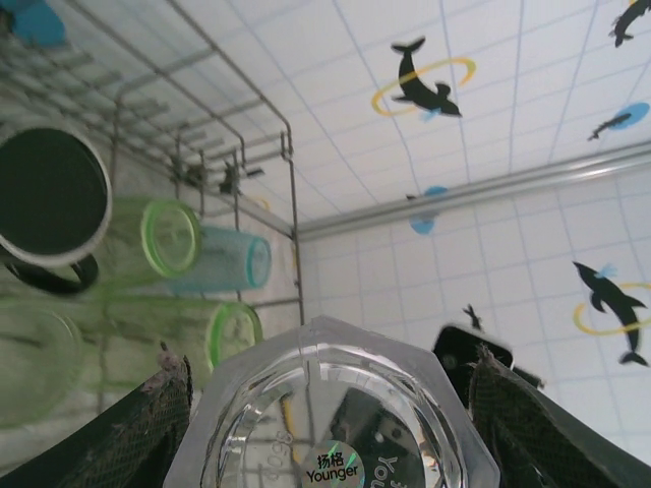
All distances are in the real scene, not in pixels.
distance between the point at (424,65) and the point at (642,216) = 510 mm
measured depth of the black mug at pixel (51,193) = 220 mm
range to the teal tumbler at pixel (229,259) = 390 mm
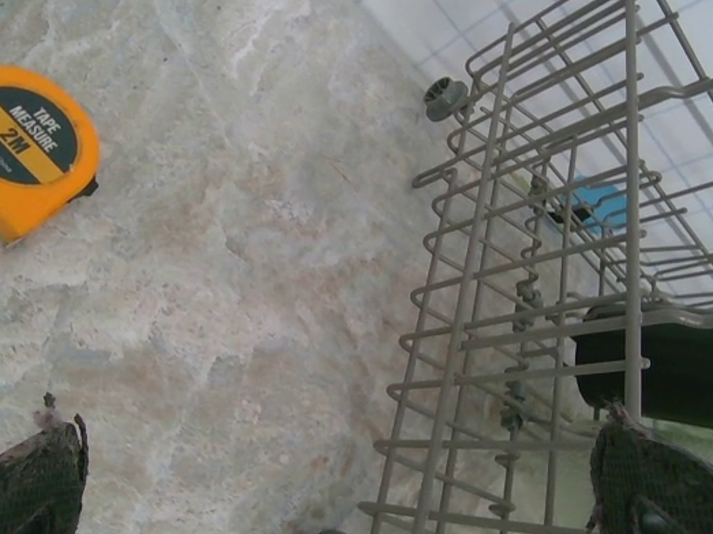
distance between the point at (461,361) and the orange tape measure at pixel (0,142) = 296 mm
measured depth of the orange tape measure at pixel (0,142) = 194 mm
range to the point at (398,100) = 413 mm
